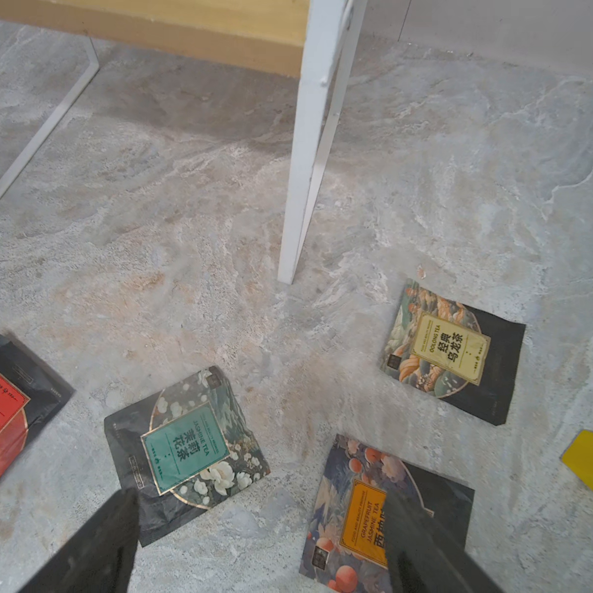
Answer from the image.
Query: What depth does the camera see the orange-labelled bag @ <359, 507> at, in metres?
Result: 0.206 meters
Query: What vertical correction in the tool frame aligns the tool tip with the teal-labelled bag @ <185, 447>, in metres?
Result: 0.087 meters down
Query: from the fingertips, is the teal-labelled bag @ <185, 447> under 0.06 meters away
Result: Nope
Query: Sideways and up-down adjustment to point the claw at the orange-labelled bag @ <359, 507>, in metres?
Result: 0.061 meters to the right, 0.104 meters down
